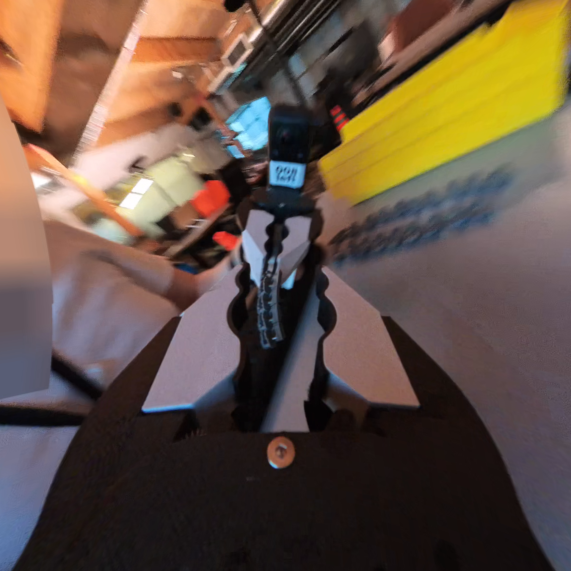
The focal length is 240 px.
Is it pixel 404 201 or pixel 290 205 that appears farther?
pixel 404 201

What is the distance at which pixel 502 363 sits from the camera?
0.447 feet

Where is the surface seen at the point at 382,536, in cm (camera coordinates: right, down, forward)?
(1.6, 4.2, 4.0)

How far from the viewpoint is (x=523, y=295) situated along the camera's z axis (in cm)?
15.6

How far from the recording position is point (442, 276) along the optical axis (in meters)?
0.205

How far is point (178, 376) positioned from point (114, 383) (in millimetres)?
18

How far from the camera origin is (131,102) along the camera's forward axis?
4.975 metres

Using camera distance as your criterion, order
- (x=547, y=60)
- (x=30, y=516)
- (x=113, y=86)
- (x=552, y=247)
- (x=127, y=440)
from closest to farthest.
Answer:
(x=127, y=440) → (x=552, y=247) → (x=30, y=516) → (x=547, y=60) → (x=113, y=86)

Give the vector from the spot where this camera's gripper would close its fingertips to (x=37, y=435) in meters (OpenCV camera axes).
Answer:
(-0.234, 0.155, 0.074)

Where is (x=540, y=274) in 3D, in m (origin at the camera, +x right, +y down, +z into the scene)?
(0.169, -0.007, 0.158)

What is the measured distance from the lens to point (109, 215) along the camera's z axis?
4.243 meters

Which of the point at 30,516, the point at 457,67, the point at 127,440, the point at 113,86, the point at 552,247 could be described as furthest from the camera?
the point at 113,86

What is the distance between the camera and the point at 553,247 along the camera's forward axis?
0.546 ft

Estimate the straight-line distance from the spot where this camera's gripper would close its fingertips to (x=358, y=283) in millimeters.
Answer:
142

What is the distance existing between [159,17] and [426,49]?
5233mm

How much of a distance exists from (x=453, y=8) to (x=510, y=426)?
2893mm

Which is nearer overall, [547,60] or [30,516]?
[30,516]

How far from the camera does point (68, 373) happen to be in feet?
0.831

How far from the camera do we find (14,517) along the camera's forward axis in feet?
0.667

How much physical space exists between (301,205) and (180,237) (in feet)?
10.351

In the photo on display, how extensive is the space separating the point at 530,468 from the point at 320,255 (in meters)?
0.288

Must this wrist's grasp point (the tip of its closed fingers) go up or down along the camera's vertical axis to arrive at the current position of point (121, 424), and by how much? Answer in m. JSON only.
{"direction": "down", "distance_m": 0.047}

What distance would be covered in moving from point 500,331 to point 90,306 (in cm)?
40.5

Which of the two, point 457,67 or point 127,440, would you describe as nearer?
point 127,440

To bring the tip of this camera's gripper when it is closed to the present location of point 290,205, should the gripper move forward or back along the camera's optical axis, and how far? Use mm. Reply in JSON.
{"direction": "forward", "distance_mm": 102}

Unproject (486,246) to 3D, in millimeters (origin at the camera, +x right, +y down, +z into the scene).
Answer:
(168, -32, 200)

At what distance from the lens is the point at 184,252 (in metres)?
2.642
